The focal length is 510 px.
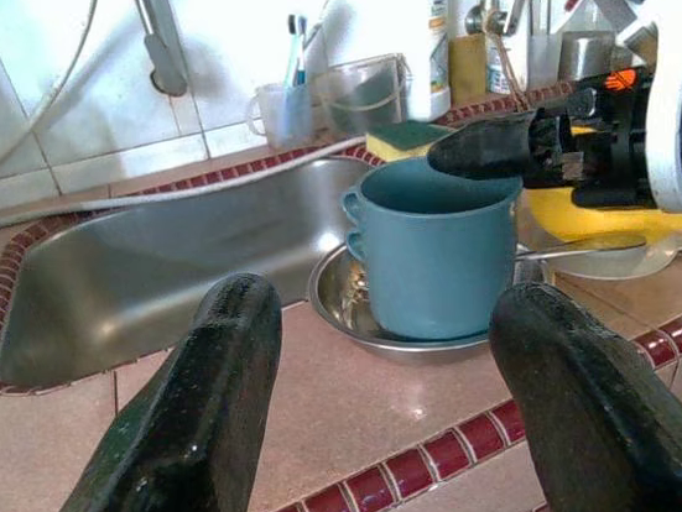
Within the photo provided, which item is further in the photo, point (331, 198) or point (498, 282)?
point (331, 198)

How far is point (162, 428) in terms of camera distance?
60 mm

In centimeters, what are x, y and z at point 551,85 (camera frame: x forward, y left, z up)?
(81.2, -34.3, 27.8)

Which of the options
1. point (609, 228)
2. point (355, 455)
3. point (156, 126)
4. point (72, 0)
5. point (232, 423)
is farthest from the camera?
point (156, 126)

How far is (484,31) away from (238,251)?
1.624 ft

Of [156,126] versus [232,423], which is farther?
[156,126]

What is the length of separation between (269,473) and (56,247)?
17.22 inches

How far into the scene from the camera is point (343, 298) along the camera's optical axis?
0.332m

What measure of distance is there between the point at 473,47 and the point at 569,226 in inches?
20.93

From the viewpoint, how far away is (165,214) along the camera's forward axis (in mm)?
610

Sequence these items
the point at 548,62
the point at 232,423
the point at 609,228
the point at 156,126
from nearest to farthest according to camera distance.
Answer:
the point at 232,423
the point at 609,228
the point at 156,126
the point at 548,62

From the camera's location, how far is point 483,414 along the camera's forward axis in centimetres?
24.5

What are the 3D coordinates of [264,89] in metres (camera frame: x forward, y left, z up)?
(0.656, 0.100, 0.217)

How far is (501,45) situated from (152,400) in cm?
81.1

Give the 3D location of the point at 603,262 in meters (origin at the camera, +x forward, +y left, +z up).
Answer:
(0.324, -0.173, -0.004)

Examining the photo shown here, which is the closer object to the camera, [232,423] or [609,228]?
[232,423]

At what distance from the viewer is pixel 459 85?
0.773 metres

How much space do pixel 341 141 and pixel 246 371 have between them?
60.7 centimetres

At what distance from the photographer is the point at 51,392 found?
0.302m

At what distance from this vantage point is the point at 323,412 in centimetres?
25.9

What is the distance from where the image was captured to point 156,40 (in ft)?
1.804

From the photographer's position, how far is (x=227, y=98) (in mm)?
674

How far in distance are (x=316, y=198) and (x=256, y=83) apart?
17.6cm
